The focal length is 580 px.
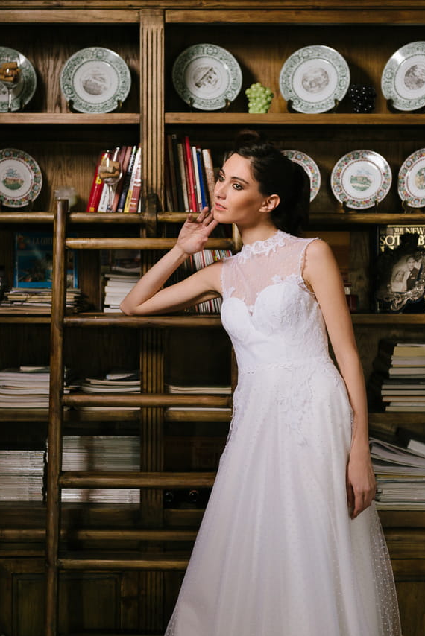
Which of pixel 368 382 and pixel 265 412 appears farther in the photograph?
pixel 368 382

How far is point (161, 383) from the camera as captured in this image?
2.09 meters

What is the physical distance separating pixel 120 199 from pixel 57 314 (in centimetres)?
50

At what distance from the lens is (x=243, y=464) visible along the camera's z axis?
157cm

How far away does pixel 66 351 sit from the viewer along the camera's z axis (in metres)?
2.36

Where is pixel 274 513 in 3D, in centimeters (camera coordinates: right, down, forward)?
(16, 51, 150)

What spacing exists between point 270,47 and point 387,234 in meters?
0.89

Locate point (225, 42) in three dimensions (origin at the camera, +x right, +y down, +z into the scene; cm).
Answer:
(5, -111, 233)

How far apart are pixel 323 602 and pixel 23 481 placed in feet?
4.00

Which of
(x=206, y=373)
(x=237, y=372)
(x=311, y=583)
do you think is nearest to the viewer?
(x=311, y=583)

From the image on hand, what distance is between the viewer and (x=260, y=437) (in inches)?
61.4

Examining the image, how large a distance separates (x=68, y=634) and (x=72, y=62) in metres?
2.05

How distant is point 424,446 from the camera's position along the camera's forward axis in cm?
213

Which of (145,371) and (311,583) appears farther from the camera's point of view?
(145,371)

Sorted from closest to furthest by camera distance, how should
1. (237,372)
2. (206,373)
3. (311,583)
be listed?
(311,583), (237,372), (206,373)

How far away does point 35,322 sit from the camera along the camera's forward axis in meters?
2.09

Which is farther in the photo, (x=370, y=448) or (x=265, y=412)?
(x=370, y=448)

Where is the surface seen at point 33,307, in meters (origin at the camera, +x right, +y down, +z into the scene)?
(-0.65, -0.04, 2.10)

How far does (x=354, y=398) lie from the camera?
5.04 feet

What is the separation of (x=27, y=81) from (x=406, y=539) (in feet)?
7.19

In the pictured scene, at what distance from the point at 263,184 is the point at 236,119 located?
1.68ft

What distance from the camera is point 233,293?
1.69 m

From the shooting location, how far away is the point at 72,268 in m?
2.32
